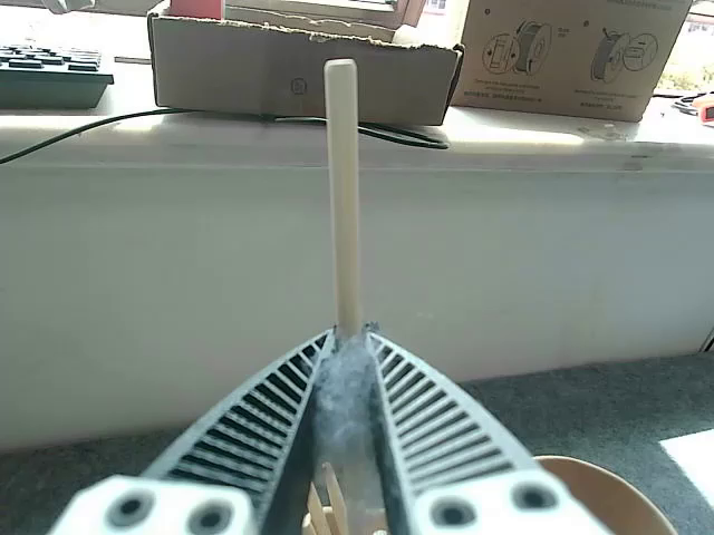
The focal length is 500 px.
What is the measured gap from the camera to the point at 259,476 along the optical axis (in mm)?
87

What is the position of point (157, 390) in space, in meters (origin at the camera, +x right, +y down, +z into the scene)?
(-0.166, 0.103, 0.421)

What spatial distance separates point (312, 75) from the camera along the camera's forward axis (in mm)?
309

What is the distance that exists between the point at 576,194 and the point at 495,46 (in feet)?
0.468

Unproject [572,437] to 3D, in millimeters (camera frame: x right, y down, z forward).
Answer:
(207, 163, 484)

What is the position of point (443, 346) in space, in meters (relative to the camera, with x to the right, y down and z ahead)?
(0.086, 0.078, 0.498)

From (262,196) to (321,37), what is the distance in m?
0.113

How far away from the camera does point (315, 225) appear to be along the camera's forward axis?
0.381 meters

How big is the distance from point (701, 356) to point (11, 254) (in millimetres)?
727

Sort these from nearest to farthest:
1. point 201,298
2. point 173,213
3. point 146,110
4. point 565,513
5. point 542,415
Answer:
1. point 565,513
2. point 146,110
3. point 173,213
4. point 201,298
5. point 542,415

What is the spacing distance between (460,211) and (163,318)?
250 millimetres

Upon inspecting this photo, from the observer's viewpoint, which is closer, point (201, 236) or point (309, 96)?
point (309, 96)

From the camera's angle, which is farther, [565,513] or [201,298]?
[201,298]

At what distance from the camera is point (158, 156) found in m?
0.302

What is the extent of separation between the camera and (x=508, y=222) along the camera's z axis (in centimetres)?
43.5

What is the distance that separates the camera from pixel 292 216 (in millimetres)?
372

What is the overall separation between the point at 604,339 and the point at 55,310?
536 mm

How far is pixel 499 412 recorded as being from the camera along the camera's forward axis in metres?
0.503

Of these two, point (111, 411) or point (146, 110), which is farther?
point (111, 411)

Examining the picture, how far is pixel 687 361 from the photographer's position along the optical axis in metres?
0.614

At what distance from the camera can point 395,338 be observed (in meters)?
0.473

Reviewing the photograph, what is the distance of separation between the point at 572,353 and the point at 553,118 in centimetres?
27.0

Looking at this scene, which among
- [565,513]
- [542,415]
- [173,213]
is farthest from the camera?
[542,415]
